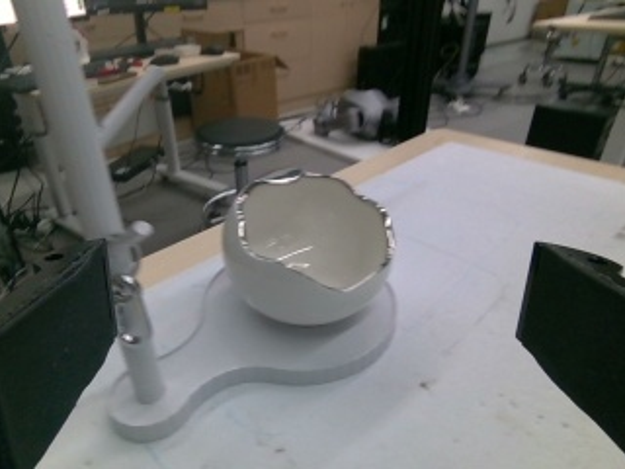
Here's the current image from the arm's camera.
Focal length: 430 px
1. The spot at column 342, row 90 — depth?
348.7 cm.
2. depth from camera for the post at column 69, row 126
17.8 cm.
